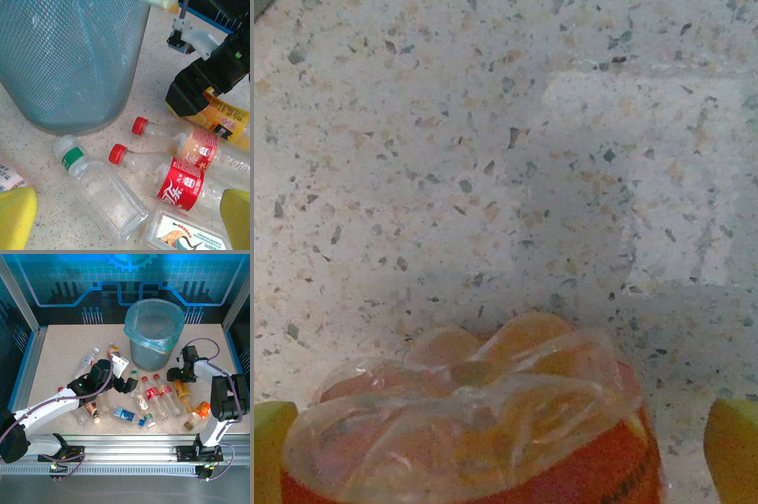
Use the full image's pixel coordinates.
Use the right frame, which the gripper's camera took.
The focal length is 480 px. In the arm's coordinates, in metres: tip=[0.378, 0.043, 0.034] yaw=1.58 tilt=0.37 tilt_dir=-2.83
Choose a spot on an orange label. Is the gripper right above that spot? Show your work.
Orange label: pixel (583, 482)
Going straight down, the gripper lands at: (502, 424)
Error right in the image ≈ 0.015 m
Error up in the image ≈ 0.002 m
Image right, in the arm's axes = (cos(yaw), sin(yaw)) = (cos(1.58), sin(1.58)) = (-0.009, 1.000)
Image up, in the arm's axes = (-sin(yaw), cos(yaw)) = (-1.000, -0.009)
Move = error right · image right + error up · image up = 0.015 · (-0.009, 1.000) + 0.002 · (-1.000, -0.009) = (-0.002, 0.015) m
New position = tip + move = (0.378, 0.043) + (-0.002, 0.015) = (0.376, 0.058) m
Distance to move = √((-0.002)² + 0.015²) = 0.015 m
Lined up (within 0.02 m)? 0.015 < 0.02, so yes
